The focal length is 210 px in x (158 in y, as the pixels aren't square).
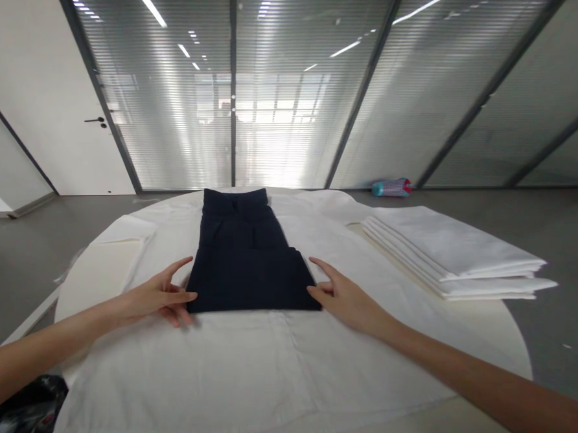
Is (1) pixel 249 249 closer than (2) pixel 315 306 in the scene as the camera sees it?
No

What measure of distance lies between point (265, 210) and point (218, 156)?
3559mm

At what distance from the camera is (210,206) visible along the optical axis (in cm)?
56.5

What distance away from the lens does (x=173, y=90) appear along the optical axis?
2.775 metres

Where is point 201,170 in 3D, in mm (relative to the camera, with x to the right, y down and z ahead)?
(-1980, -1404, 4350)

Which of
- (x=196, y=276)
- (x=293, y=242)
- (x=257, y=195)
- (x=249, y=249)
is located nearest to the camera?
(x=196, y=276)

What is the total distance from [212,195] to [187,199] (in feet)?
0.359

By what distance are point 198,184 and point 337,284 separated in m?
4.203

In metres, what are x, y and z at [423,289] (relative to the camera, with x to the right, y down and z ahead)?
(0.216, 0.164, 0.428)

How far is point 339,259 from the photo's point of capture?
460 millimetres

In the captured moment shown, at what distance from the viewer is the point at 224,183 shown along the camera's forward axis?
10.722ft

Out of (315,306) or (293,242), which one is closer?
(315,306)

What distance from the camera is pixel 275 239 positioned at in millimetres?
463

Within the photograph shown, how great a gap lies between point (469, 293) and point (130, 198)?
253.5 centimetres

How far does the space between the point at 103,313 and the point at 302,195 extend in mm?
651

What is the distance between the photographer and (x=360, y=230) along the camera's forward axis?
0.574 meters

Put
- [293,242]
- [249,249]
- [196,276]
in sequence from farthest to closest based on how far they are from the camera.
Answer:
[293,242] > [249,249] > [196,276]

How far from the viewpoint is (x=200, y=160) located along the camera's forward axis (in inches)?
176.09

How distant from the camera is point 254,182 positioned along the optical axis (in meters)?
3.888

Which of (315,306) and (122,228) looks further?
(122,228)

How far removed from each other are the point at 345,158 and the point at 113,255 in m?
2.658

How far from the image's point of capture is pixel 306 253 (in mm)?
458

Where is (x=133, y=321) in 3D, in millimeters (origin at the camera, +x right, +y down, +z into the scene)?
(-202, 188, 231)
